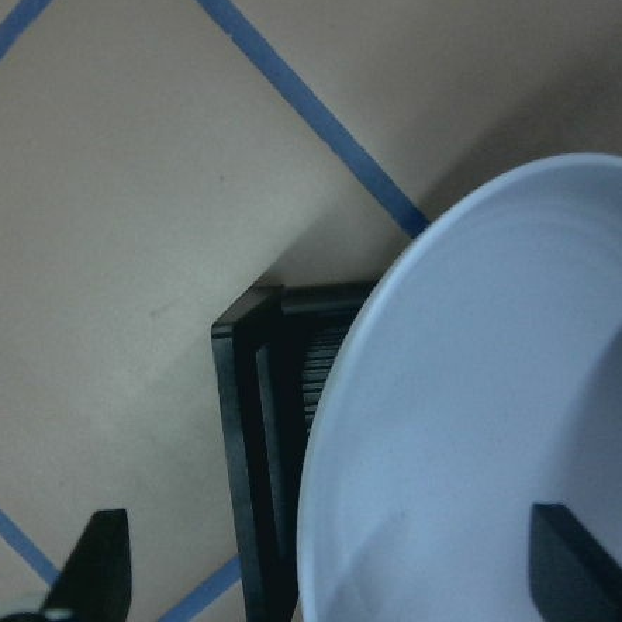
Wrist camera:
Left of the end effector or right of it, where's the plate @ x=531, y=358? right
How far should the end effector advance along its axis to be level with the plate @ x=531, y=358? around 5.9 centimetres
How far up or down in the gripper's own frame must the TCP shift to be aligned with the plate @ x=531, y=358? 2.8 centimetres up
